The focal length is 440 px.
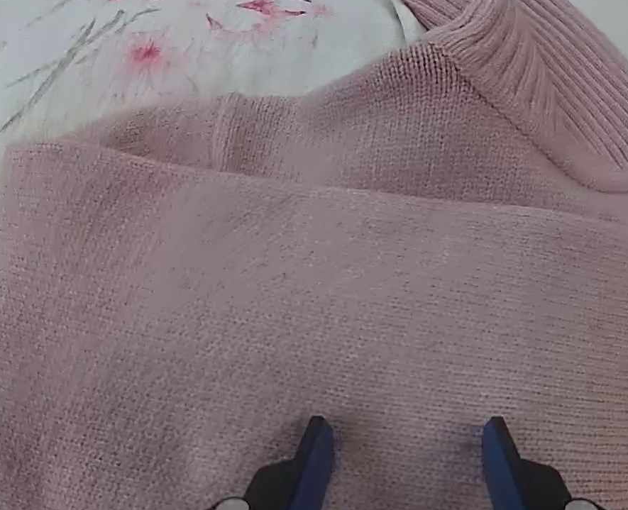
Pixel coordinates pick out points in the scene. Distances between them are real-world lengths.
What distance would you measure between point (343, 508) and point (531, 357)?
0.242 ft

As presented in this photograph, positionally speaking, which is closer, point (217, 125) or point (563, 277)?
point (563, 277)

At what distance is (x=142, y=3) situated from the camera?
204 millimetres

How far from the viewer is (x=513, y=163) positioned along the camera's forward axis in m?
0.138

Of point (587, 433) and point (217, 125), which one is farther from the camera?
point (217, 125)

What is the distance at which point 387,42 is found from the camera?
195mm

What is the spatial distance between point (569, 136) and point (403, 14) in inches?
4.38

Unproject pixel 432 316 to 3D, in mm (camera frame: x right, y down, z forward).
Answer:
(36, 18, 127)

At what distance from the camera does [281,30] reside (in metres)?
0.194

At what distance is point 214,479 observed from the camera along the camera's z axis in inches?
4.12

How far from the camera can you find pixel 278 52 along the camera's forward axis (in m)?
0.186

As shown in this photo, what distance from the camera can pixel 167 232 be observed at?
0.138 m

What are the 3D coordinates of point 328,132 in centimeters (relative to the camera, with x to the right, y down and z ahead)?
(0.4, -4.5, 15.6)

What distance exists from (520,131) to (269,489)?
0.137 meters

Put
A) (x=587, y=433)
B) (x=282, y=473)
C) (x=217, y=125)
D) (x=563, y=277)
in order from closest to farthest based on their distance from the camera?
(x=282, y=473) < (x=587, y=433) < (x=563, y=277) < (x=217, y=125)

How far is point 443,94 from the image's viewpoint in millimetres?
136

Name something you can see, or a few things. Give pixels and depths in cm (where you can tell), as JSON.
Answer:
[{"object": "pink knitted turtleneck sweater", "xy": [404, 284], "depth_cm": 13.2}, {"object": "floral bedsheet", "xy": [120, 1]}]
